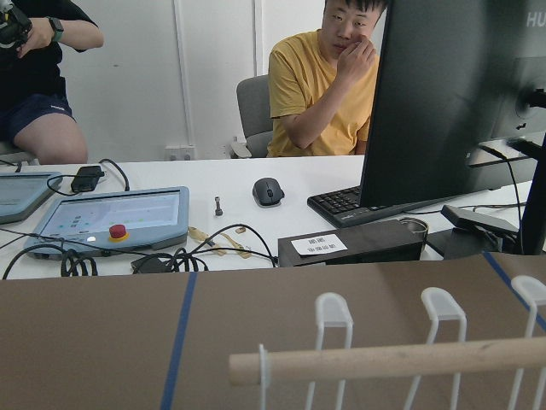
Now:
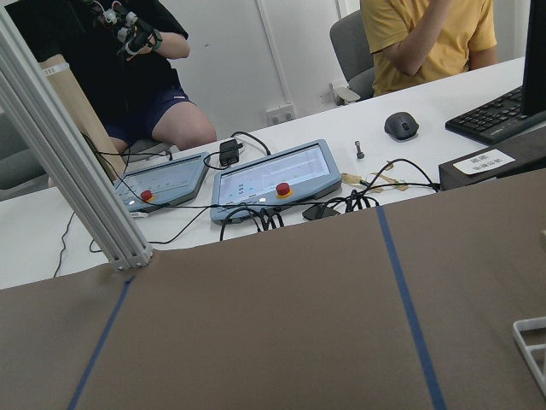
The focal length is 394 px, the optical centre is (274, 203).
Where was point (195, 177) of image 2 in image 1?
[31, 197]
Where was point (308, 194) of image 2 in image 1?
[145, 242]
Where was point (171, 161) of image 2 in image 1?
[17, 173]
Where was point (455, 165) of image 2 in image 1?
[292, 242]
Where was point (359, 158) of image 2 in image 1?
[217, 215]
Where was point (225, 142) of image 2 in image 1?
[88, 166]
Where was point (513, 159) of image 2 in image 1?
[345, 247]
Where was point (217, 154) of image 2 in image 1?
[72, 177]
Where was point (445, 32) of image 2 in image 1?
[339, 117]
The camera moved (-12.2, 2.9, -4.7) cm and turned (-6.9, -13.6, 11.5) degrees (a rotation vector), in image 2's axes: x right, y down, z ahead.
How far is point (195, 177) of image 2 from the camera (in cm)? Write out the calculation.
In image 1: (31, 197)
Lens distortion: small
With the camera's turn undone = (31, 197) rotated by (6.9, 13.6, -11.5) degrees = (143, 187)
Disparity in x = 143 - 195 = -52 px
Pixels from centre = 143 - 274 = -131 px
Depth = (focal length · move right - pixels from centre · move ahead) / disparity = (394 · (-12.2) - (-131) · (-4.7)) / (-52) = (-4806.8 - 615.7) / (-52) = -5422.5 / (-52) = 104.3 cm
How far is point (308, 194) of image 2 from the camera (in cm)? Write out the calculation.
In image 1: (145, 242)
Lens distortion: small
With the camera's turn undone = (145, 242) rotated by (6.9, 13.6, -11.5) degrees = (248, 208)
Disparity in x = 248 - 308 = -60 px
Pixels from centre = 248 - 274 = -26 px
Depth = (focal length · move right - pixels from centre · move ahead) / disparity = (394 · (-12.2) - (-26) · (-4.7)) / (-60) = (-4806.8 - 122.2) / (-60) = -4929 / (-60) = 82.2 cm
